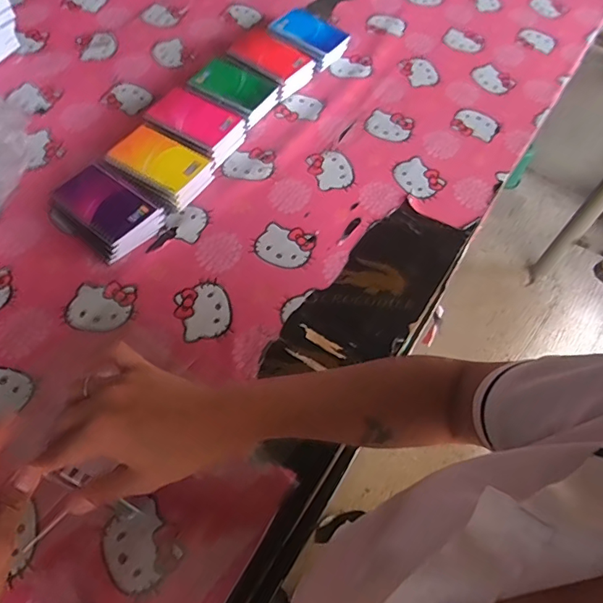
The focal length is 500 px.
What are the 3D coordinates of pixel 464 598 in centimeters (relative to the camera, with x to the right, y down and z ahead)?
(7.5, 13.6, 22.8)

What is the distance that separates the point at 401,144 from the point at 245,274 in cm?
37.4

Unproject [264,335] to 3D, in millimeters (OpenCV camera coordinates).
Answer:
(-47, 43, 636)

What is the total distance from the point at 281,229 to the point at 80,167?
13.08 inches

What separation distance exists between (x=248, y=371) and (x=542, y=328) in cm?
155.6

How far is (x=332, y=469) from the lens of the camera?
1.822 feet

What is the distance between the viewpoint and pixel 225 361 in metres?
0.615

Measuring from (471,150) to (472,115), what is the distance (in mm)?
90

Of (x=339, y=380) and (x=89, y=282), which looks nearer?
(x=339, y=380)

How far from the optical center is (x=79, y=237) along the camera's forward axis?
693mm

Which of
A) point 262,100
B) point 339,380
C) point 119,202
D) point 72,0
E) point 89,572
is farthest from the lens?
point 72,0

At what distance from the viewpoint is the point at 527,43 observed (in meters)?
1.079

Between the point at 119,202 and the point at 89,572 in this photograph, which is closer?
the point at 89,572

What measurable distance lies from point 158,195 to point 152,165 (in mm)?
45

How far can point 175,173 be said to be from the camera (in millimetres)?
708

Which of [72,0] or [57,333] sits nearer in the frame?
[57,333]

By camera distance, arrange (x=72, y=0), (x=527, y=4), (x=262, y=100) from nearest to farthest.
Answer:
(x=262, y=100), (x=72, y=0), (x=527, y=4)

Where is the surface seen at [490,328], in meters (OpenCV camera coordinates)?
(0.683, 0.097, 1.791)

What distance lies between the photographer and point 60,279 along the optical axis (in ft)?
2.165

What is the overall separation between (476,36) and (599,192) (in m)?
0.892

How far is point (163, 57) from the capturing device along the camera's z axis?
0.920 m

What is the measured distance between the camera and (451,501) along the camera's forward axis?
0.278m

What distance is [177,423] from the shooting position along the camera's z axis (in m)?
0.341
